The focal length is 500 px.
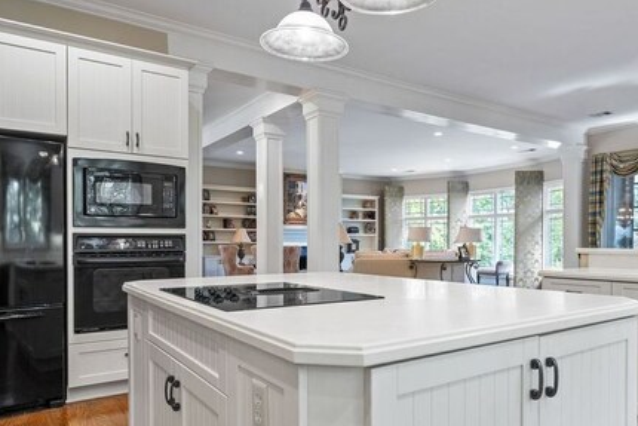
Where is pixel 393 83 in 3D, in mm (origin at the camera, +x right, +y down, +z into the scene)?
(799, -1345, 5253)

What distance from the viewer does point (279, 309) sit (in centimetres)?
141

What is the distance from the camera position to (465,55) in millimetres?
4543

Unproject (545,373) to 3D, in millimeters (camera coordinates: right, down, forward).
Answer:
(576, 408, 1199)

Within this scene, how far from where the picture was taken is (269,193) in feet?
18.9

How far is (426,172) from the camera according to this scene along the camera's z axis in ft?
39.2

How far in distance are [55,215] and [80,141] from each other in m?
0.50

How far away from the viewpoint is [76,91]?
331cm

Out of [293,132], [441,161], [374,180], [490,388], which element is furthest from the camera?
[374,180]

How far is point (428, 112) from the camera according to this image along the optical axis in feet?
18.3

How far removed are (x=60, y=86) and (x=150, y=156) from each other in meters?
0.66

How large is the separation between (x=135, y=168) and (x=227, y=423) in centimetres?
259

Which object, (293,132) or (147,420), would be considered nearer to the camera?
(147,420)

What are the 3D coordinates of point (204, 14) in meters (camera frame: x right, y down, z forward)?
(-0.84, -1.46, 3.83)

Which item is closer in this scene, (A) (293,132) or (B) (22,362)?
(B) (22,362)

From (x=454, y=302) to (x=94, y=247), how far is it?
2560 millimetres

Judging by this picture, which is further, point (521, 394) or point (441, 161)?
point (441, 161)

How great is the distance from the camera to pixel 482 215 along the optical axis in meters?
11.1

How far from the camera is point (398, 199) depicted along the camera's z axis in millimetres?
12616

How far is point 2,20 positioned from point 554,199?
9134 millimetres

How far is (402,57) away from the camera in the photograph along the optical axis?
15.1 ft

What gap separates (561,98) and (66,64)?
16.9 feet

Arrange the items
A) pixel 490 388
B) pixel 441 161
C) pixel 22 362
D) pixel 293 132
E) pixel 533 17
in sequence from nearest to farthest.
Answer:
pixel 490 388
pixel 22 362
pixel 533 17
pixel 293 132
pixel 441 161
